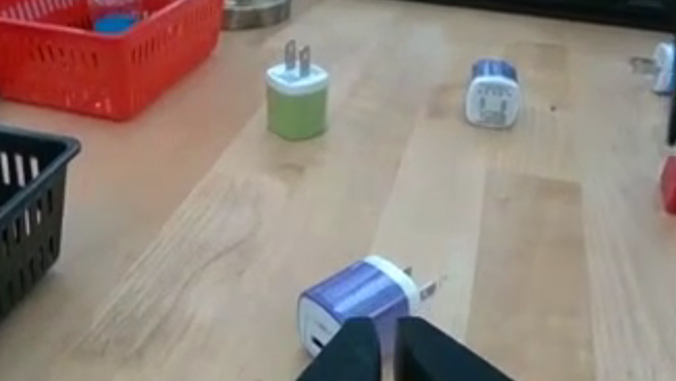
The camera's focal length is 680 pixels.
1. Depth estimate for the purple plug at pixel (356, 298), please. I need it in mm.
229 mm
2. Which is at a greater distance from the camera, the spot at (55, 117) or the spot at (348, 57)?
the spot at (348, 57)
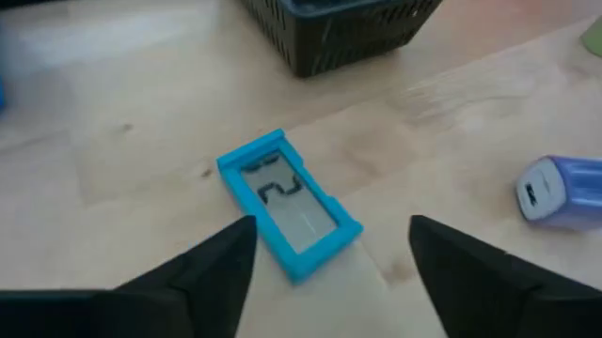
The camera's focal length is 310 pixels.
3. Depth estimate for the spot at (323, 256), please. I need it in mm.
117 mm
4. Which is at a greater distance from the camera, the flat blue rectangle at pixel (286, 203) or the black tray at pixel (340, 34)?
the black tray
